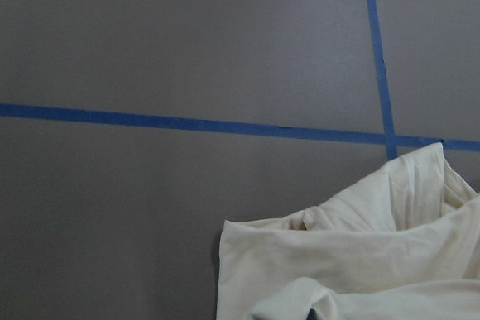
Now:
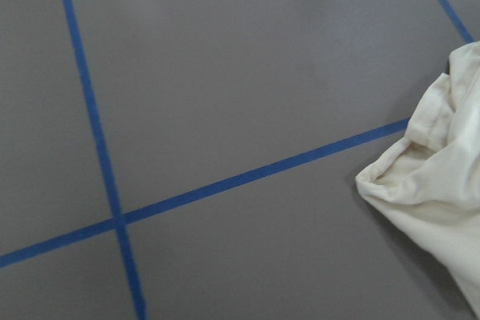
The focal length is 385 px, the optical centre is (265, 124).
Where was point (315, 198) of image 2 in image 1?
[112, 170]
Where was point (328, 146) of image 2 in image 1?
[161, 121]
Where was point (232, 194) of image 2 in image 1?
[17, 127]
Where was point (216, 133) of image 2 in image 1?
[41, 55]
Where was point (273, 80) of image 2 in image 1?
[140, 28]
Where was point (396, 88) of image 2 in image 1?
[270, 93]
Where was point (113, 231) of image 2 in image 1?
out of view
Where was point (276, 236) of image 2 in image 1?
[40, 193]
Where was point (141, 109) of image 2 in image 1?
out of view
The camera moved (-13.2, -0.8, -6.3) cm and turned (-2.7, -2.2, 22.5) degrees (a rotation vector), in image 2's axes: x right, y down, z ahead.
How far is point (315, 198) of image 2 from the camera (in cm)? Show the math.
Match in image 1: (112, 170)
Lens distortion: small
Corrected for the turn = (112, 170) rotated by (2.7, 2.2, -22.5) degrees = (155, 203)
Parallax in x = 155 - 315 = -160 px
Pixels from centre = 155 - 265 = -110 px
Depth = (focal length × move right - pixels from centre × move ahead) / parallax = (385 × (-13.2) - (-110) × (-6.3)) / (-160) = (-5082 - 693) / (-160) = -5775 / (-160) = 36.1 cm
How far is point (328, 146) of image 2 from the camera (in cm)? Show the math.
Match in image 1: (161, 121)
Lens distortion: small
Corrected for the turn = (161, 121) rotated by (2.7, 2.2, -22.5) degrees = (180, 140)
Parallax in x = 180 - 328 = -148 px
Pixels from centre = 180 - 265 = -85 px
Depth = (focal length × move right - pixels from centre × move ahead) / parallax = (385 × (-13.2) - (-85) × (-6.3)) / (-148) = (-5082 - 535.5) / (-148) = -5617.5 / (-148) = 38.0 cm
